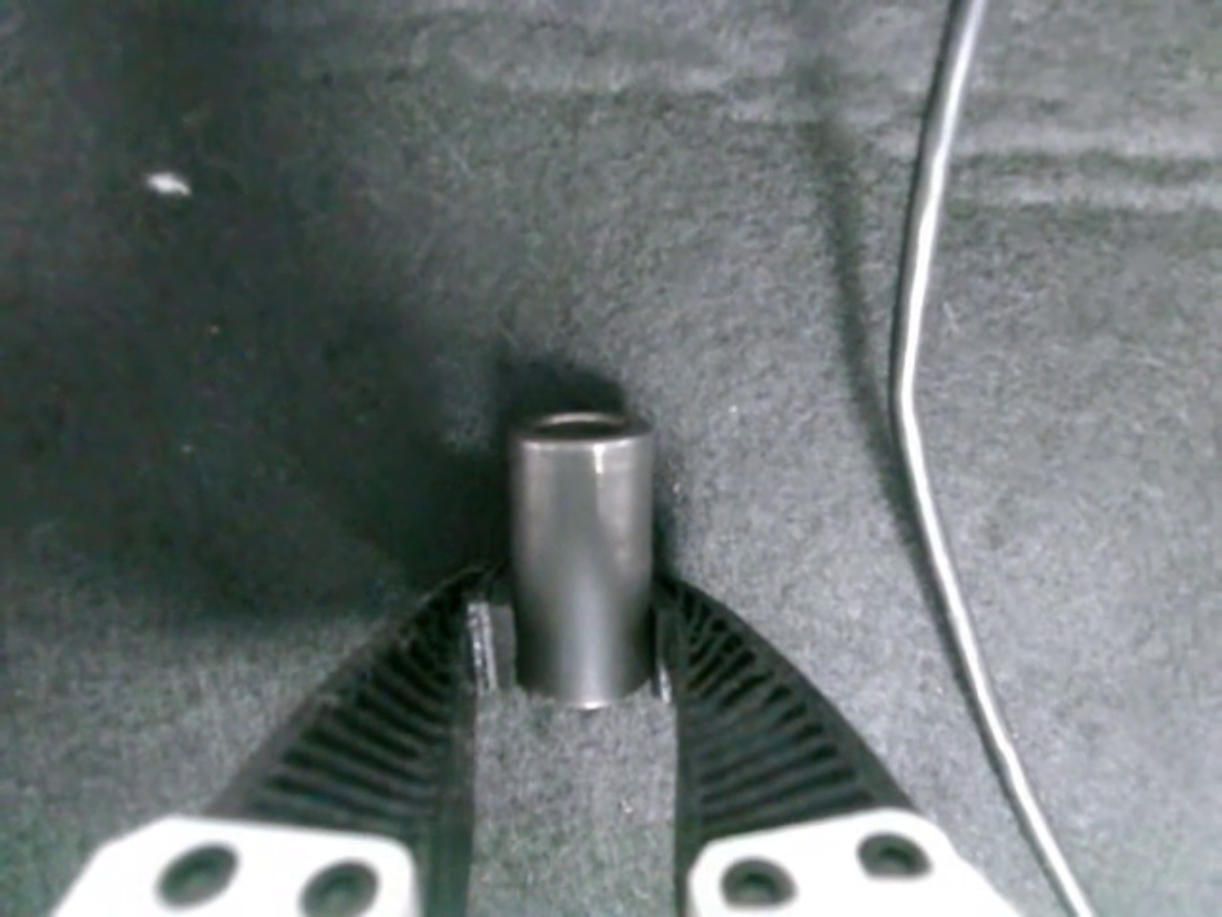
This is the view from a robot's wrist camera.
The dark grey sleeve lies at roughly 11 cm from the camera.
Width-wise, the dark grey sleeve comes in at 2 cm.
